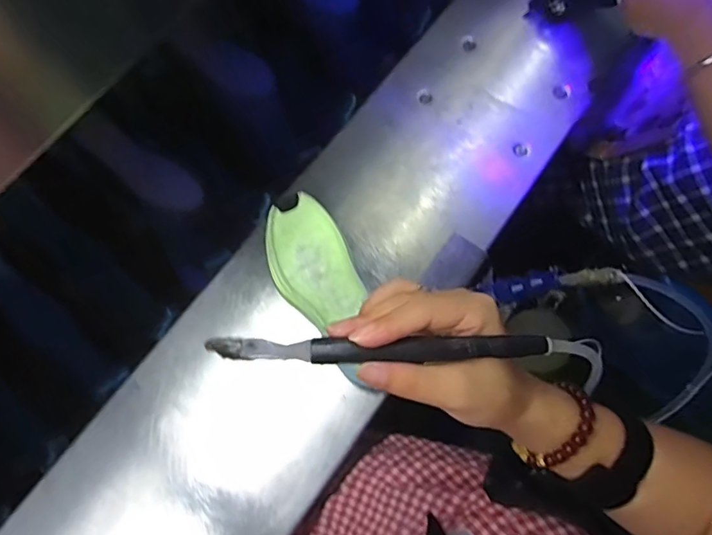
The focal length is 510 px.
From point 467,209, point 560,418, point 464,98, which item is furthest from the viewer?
point 464,98

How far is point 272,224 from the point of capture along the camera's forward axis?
0.57 m

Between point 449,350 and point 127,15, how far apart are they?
571 mm

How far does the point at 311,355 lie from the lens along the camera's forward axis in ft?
0.86

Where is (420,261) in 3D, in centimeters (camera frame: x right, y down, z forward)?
(7.5, -0.7, 60.1)

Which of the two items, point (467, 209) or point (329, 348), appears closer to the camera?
point (329, 348)

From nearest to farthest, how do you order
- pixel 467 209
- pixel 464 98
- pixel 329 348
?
pixel 329 348 → pixel 467 209 → pixel 464 98

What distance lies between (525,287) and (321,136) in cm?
37.7

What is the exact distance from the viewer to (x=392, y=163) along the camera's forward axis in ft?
2.11

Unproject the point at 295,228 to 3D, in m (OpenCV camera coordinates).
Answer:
(-0.069, -0.044, 0.576)

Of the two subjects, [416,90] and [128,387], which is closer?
[128,387]

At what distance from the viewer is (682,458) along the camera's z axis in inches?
12.87

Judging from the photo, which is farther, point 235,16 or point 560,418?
point 235,16

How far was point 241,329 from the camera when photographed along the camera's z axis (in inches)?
22.38

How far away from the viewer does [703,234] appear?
0.73 m

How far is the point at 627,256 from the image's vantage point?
85.8cm

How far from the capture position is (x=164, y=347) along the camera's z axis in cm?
56.2

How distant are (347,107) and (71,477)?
22.43 inches

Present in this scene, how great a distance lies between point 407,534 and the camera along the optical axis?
0.49 meters

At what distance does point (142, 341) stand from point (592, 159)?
2.439 ft

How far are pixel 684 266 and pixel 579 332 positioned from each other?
342 millimetres

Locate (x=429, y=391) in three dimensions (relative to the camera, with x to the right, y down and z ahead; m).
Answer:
(0.038, 0.063, 0.263)

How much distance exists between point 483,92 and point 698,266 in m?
0.41
